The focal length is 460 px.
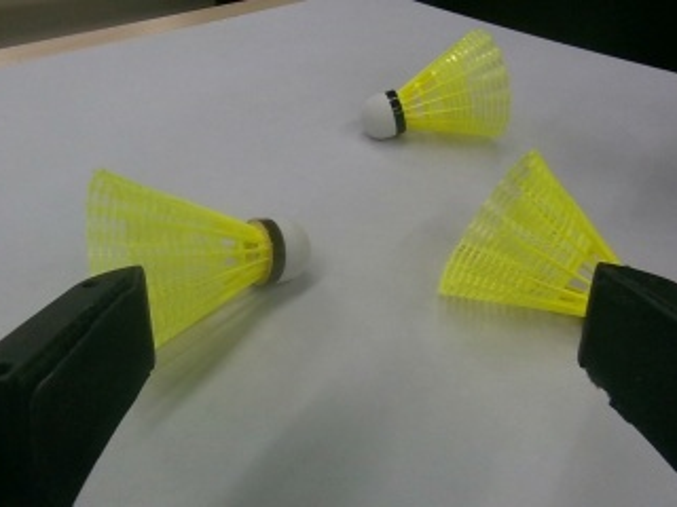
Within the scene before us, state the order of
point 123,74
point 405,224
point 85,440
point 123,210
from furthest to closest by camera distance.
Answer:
1. point 123,74
2. point 405,224
3. point 123,210
4. point 85,440

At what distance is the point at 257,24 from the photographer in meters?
0.437

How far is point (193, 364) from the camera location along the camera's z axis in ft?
0.531

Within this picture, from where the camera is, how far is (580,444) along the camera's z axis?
15.2 centimetres

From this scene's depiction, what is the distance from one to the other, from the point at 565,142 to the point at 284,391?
0.830 feet

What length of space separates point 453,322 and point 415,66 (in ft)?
0.883

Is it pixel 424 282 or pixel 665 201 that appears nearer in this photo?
pixel 424 282

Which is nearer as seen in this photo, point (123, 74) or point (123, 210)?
point (123, 210)

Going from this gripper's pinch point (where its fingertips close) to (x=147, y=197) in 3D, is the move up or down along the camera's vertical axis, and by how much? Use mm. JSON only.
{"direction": "up", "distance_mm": 25}

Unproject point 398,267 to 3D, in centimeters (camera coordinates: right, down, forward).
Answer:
(2.7, 0.6, 20.8)

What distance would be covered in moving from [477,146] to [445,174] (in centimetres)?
4.2

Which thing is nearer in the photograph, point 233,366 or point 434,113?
point 233,366

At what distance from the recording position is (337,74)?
361 mm

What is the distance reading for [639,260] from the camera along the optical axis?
22.3 centimetres

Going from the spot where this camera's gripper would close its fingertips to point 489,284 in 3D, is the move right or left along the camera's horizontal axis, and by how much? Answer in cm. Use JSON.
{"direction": "right", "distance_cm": 5.4}

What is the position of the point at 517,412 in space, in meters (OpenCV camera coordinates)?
(0.061, 0.055, 0.159)

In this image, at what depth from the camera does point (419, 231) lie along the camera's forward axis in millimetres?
227

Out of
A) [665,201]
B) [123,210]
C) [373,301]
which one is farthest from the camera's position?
[665,201]

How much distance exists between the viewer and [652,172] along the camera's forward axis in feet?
0.932

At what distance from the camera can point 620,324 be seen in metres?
0.083

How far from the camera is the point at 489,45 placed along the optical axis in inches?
10.32

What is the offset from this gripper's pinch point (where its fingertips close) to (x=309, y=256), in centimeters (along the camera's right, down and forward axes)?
(-1.7, -0.6, 7.5)

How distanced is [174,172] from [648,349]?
23.0 centimetres

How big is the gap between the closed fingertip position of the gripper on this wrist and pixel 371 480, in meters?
0.066

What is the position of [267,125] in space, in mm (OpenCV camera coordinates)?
(-46, -82, 294)

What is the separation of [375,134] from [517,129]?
0.103m

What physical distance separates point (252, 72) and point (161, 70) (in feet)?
0.227
